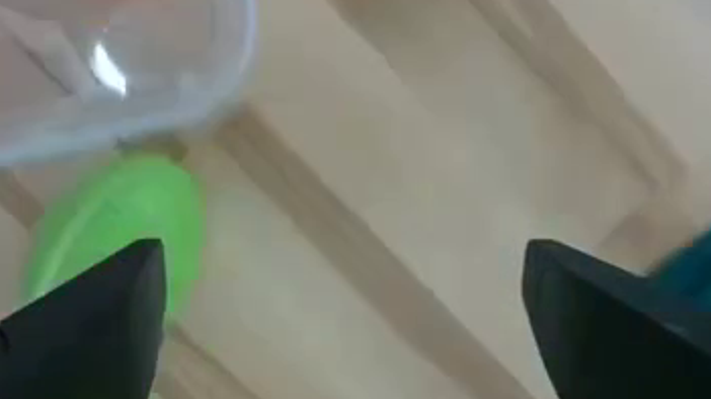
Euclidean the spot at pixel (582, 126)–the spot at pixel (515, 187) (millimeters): 33
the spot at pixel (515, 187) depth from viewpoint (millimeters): 247
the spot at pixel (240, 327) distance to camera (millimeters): 242
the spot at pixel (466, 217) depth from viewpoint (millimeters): 247
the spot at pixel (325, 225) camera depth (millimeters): 240
